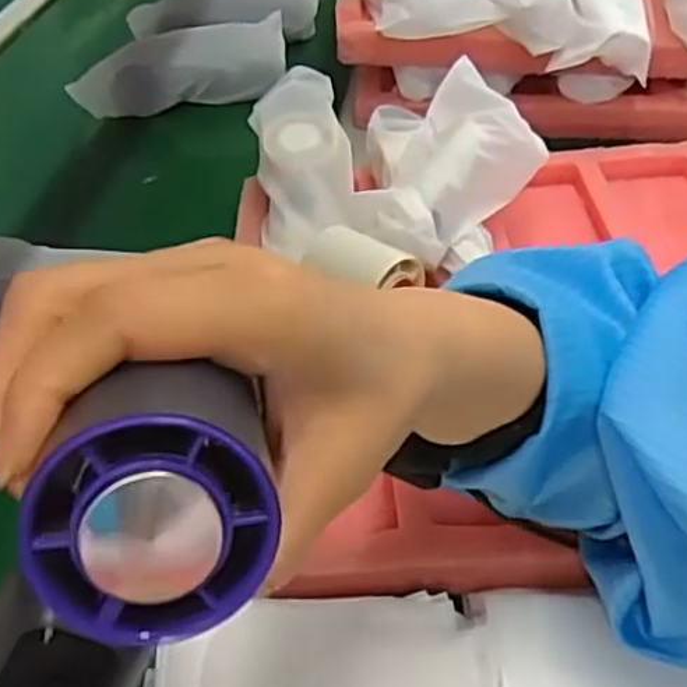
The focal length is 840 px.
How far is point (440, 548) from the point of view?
405 mm

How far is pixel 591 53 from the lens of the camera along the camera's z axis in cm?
60.8

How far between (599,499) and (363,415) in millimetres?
158

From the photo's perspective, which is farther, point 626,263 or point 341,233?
point 341,233

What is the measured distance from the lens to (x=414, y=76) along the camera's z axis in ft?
2.204

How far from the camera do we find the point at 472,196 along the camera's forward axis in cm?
51.3

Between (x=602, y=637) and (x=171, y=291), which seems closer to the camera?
(x=171, y=291)

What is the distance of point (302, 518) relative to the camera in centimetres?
22.2

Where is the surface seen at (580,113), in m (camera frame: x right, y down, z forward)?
(0.192, -0.188, 0.677)

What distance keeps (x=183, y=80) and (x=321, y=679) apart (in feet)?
1.796

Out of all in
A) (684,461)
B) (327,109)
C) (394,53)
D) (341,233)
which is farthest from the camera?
(394,53)

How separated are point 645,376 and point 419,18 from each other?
38.9 cm

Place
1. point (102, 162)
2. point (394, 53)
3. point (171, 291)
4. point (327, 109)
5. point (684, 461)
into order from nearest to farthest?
1. point (171, 291)
2. point (684, 461)
3. point (327, 109)
4. point (394, 53)
5. point (102, 162)

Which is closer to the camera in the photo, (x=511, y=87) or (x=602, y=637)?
(x=602, y=637)

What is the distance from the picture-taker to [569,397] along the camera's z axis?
309mm

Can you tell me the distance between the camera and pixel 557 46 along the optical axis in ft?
2.004

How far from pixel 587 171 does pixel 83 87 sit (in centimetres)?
43.4

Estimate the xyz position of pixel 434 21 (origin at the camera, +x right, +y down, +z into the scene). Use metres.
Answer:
(0.069, -0.241, 0.611)

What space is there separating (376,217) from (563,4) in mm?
237

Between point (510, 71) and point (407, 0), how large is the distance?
0.351 feet

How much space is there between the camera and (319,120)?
0.575 m

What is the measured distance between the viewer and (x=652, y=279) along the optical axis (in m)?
0.358

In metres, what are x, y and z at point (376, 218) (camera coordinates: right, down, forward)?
(0.019, -0.074, 0.493)
